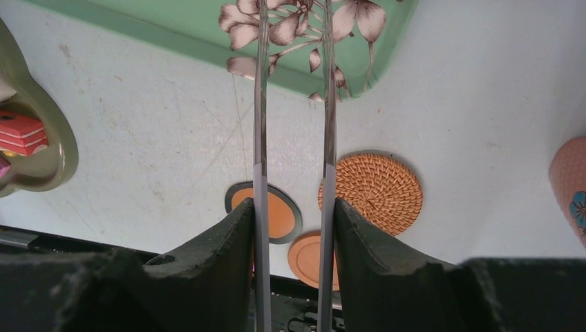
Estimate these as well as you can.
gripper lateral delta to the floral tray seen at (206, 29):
left 0.07 m
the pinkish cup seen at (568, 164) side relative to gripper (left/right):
right
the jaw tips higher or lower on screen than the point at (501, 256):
higher
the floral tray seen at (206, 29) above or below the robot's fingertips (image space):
above
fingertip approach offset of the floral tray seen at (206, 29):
0.16 m
